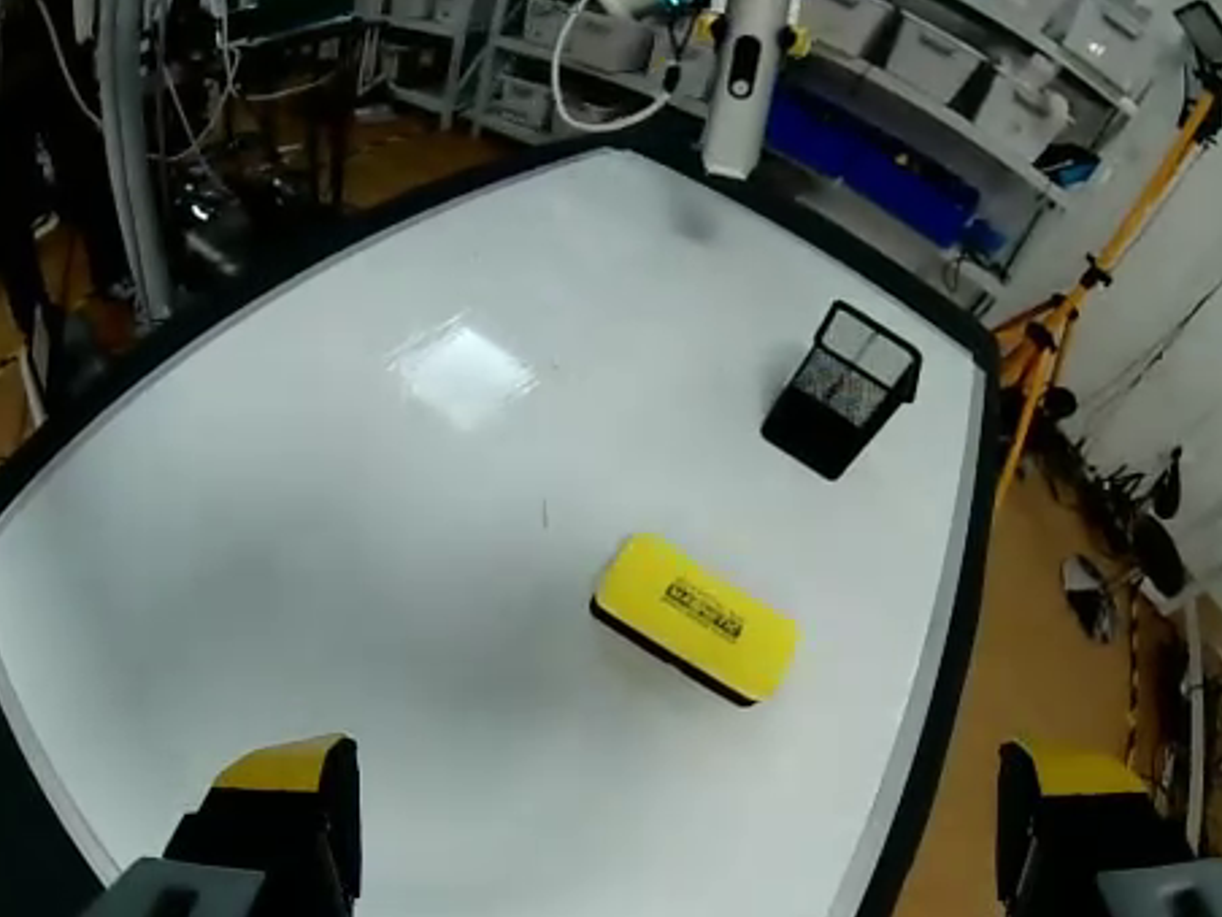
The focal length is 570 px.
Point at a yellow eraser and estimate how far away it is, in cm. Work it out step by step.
Position in the image: (669, 604)
Opposite edges: (609, 566), (783, 675)
Apparent size = sqrt((783 - 609)^2 + (675 - 566)^2) = 205 px
Physical size: about 10.9 cm
Depth = focal length * physical size / apparent size = 570 * 10.9 / 205 = 30.3 cm
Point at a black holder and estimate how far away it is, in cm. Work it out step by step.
Position in the image: (823, 415)
Opposite edges: (799, 365), (885, 422)
Apparent size = sqrt((885 - 799)^2 + (422 - 365)^2) = 103 px
Physical size: about 7.1 cm
Depth = focal length * physical size / apparent size = 570 * 7.1 / 103 = 39.3 cm
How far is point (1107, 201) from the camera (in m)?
1.490
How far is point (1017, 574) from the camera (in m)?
1.676
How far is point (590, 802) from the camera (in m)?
0.248
